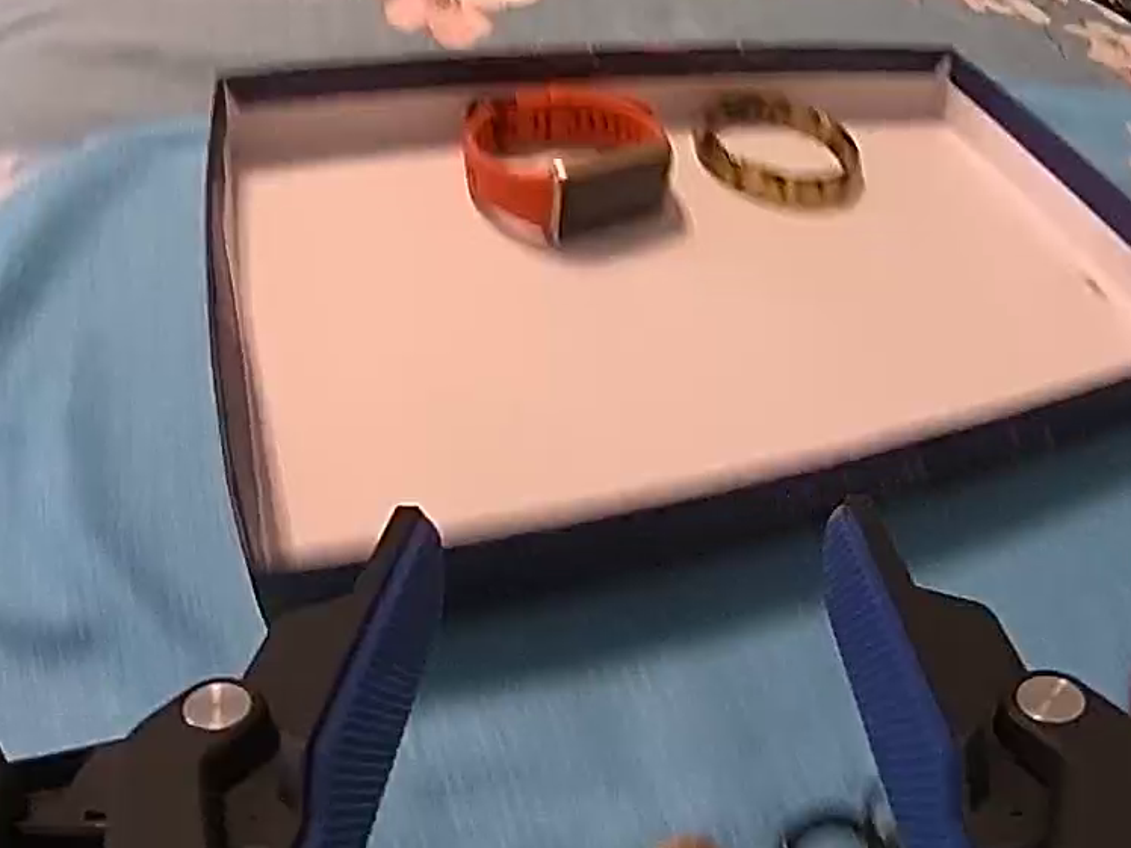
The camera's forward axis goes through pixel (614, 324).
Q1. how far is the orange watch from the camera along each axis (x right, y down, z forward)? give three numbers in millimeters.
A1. (-19, -26, 267)

